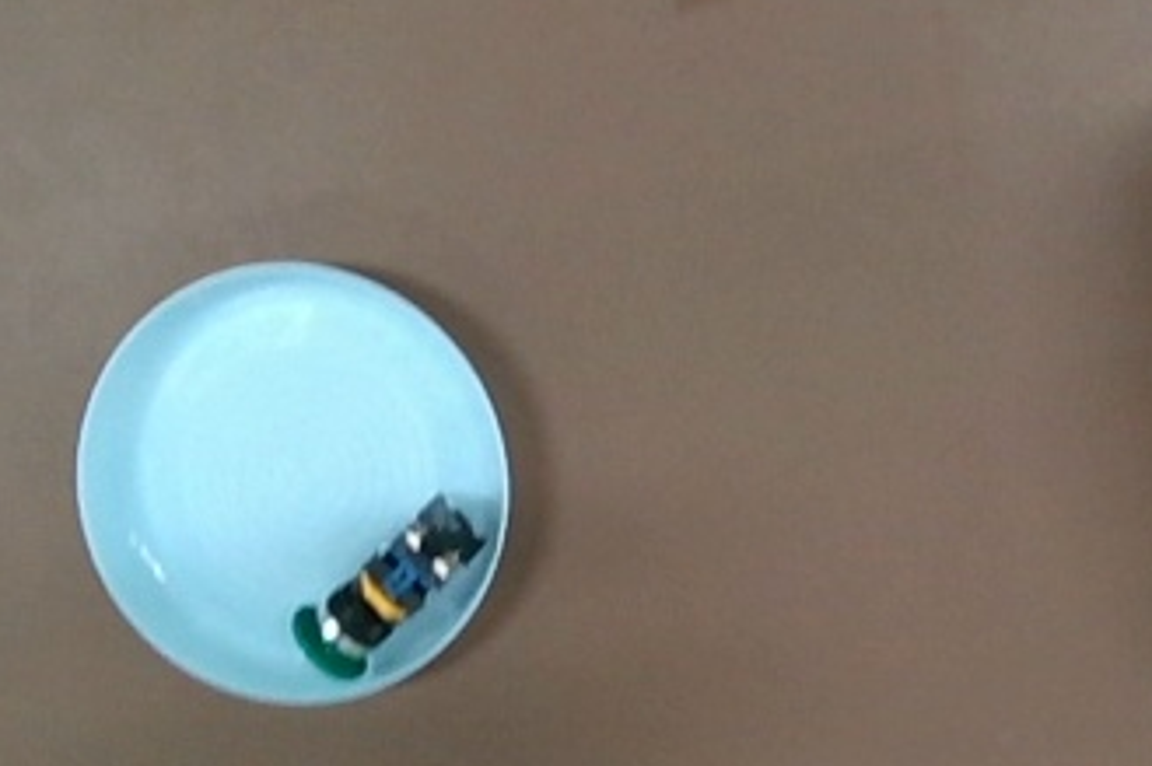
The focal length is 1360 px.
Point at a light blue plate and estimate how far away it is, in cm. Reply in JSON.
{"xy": [278, 414], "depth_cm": 57.7}
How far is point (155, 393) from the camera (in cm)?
58.0
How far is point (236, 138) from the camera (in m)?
0.57
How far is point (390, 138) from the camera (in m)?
0.57
